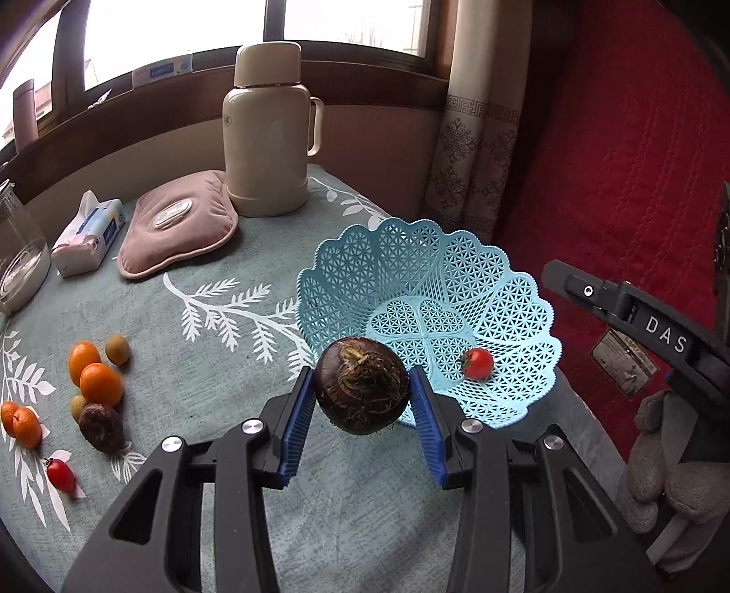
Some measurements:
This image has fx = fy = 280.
**Question:** Planning a pinch grasp on the dark round fruit @ (361, 379): how wide is it?
A) 0.069 m
B) 0.125 m
C) 0.038 m
**Answer:** C)

**Question:** Tell me the distance from the viewpoint to the basket.
A) 0.285 m
B) 0.518 m
**Answer:** A)

**Question:** What's the 3D distance the dark round fruit @ (361, 379) to the basket @ (434, 295)?
A) 0.052 m
B) 0.027 m
C) 0.101 m
D) 0.197 m
**Answer:** D)

